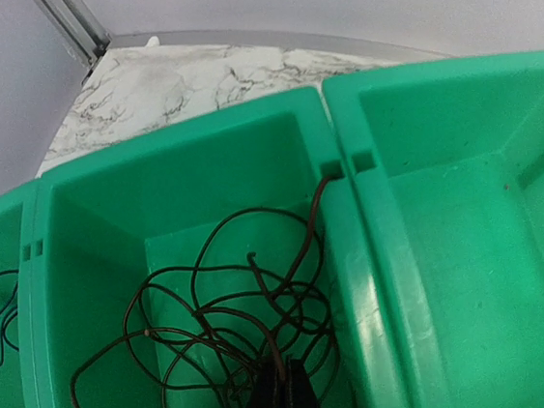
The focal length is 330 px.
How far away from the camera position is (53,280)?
0.101 meters

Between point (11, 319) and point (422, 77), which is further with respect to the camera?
point (11, 319)

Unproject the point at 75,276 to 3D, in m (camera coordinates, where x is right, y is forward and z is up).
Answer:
(-0.080, 0.115, -0.030)

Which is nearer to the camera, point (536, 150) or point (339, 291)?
point (339, 291)

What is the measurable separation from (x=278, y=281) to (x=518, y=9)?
23.4 cm

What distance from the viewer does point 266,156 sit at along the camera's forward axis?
125 millimetres

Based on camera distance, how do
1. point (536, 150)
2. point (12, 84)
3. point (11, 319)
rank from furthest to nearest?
1. point (12, 84)
2. point (11, 319)
3. point (536, 150)

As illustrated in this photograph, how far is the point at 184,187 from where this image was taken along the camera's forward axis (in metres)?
0.135

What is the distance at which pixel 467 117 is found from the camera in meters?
0.122

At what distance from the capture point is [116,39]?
30.4 cm

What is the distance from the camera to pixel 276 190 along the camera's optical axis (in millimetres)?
153

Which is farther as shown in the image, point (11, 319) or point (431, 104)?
point (11, 319)

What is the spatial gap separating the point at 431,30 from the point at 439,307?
19.2 cm

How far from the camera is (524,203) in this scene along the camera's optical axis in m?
0.145

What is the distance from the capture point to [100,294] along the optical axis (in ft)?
0.416

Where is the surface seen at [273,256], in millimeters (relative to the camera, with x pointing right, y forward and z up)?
(1, 164, -27)

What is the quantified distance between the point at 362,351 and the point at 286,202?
0.101 m

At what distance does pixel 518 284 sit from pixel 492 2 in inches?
7.05

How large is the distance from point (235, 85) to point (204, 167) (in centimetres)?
11.6

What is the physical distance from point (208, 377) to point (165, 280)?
0.187ft

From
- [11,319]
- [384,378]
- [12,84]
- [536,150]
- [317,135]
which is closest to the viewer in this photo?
[384,378]

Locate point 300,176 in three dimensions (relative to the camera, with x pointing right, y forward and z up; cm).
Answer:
(1.3, 14.6, 1.2)

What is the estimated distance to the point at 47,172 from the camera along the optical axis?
0.382ft
